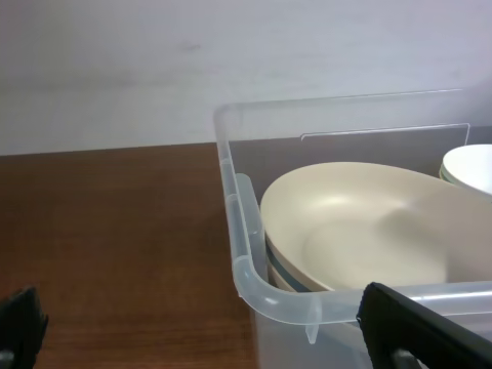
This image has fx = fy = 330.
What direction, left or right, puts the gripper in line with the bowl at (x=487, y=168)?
right
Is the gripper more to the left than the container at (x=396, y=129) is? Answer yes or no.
yes
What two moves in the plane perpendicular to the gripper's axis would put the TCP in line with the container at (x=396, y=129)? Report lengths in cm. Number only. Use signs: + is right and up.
22, -4
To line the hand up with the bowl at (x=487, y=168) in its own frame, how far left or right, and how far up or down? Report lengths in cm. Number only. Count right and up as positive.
32, -7
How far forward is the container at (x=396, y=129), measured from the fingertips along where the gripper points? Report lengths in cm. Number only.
29
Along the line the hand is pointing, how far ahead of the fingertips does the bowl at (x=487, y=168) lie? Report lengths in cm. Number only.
27
